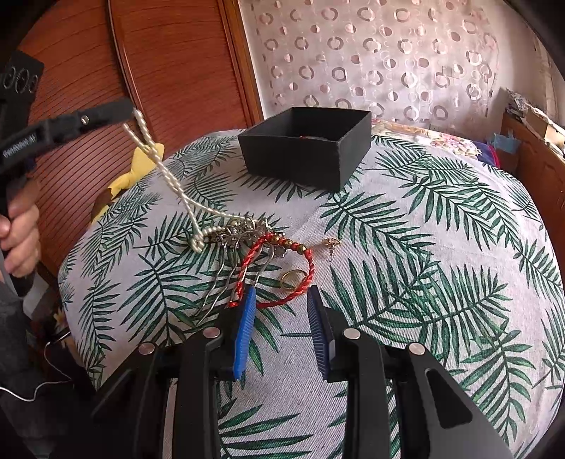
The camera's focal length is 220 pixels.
Determine the distance from the leaf-print cloth @ (424, 247) to the spot at (173, 149). In cm, please. Answer in JSON. -> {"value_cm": 105.8}
quick q: the spot at (418, 351) under 10 centimetres from the cam? Answer in JSON. -> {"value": true}
What's the distance to the leaf-print cloth @ (424, 247) from the camera position? In cm, please. Answer in JSON. -> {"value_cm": 15.0}
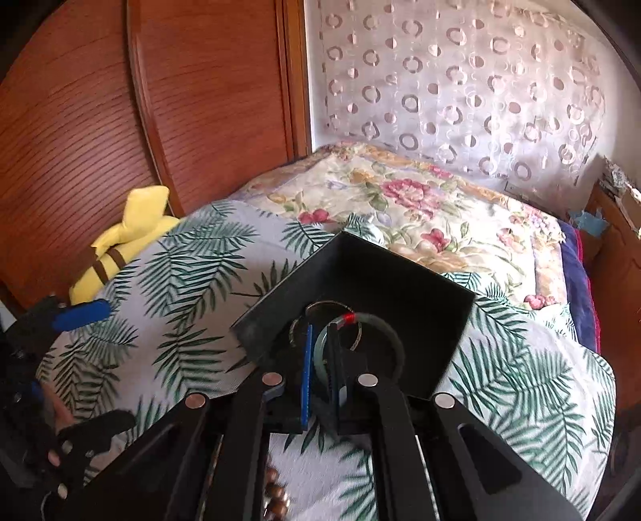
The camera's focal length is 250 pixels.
Determine the distance from the yellow plush toy @ (123, 240) to the spot at (189, 225). In cm, please. Answer in JSON. -> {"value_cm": 29.4}
quick q: the spot at (189, 225) under 20 centimetres from the cam? Answer in JSON. -> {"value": false}
What's the distance to the black open box @ (361, 268) from the camera position? In cm, please. Answer in JSON. -> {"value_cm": 21.7}
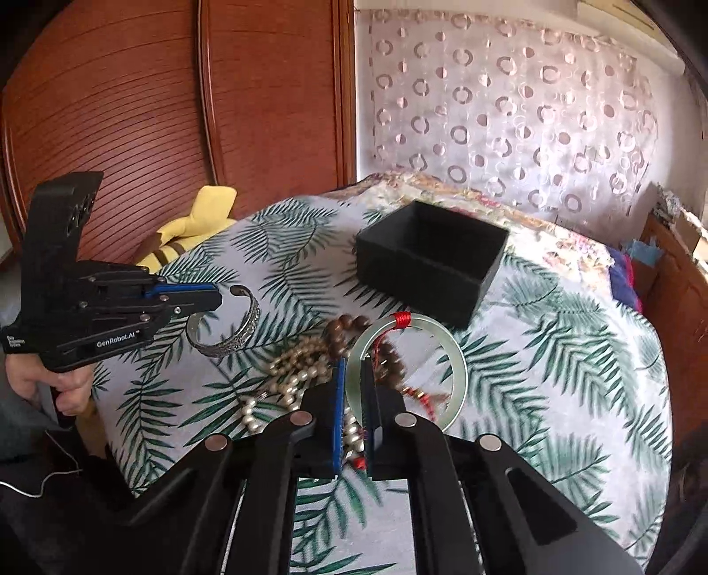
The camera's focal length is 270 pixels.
Determine the distance from the yellow toy @ (194, 230) to the cuff @ (239, 329). In cm, please. Answer in JSON. -> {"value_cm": 48.4}
quick q: the spot at (212, 352) under 10 centimetres from the cam? Answer in JSON. -> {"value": false}
What's the distance to the spot at (289, 284) from the camera position? In cm, please. Answer in JSON. -> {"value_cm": 29.6}
